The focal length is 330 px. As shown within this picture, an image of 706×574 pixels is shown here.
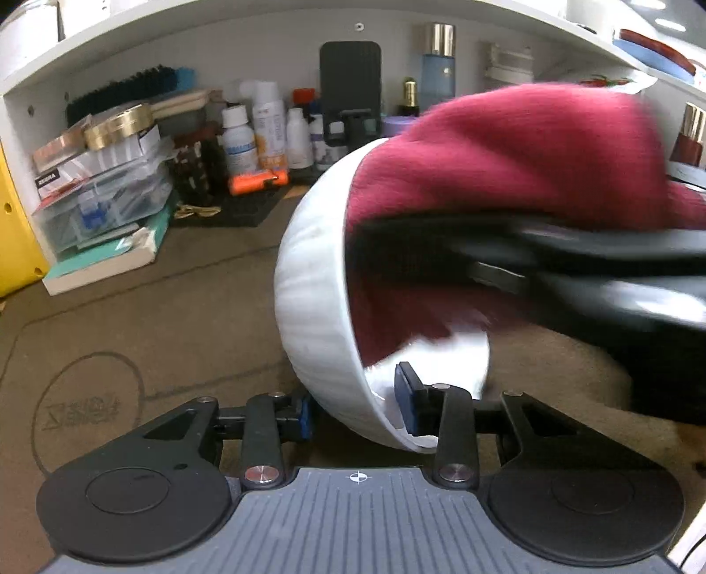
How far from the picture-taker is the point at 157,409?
0.16m

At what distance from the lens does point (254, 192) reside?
33.3 cm

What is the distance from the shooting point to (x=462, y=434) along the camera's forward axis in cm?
7.6

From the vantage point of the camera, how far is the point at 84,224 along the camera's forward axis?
23.9cm

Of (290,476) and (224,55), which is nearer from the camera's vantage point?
(290,476)

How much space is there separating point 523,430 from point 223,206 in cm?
32.6

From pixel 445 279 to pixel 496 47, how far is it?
52.8cm

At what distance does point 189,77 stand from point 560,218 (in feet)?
1.48

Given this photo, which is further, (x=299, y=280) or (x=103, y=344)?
(x=103, y=344)

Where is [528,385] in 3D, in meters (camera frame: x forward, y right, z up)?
(0.169, 0.095, -0.047)

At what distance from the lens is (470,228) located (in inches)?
2.87

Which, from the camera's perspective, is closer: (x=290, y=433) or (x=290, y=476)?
(x=290, y=476)

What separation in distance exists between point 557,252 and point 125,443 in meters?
0.11

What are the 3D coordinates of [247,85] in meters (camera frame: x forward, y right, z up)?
(0.317, -0.136, 0.258)

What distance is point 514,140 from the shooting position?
0.06 metres

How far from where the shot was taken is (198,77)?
325 mm

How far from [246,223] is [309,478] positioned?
0.28m

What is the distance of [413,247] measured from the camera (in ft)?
0.26

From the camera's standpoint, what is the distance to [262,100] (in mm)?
322

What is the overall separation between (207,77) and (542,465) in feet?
1.62

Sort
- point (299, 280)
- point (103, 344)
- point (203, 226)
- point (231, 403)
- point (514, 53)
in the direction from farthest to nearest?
point (514, 53) → point (203, 226) → point (103, 344) → point (231, 403) → point (299, 280)

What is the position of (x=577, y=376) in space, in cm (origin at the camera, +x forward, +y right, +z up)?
(16.9, 13.2, -4.5)

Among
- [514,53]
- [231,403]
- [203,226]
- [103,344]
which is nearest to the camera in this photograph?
[231,403]
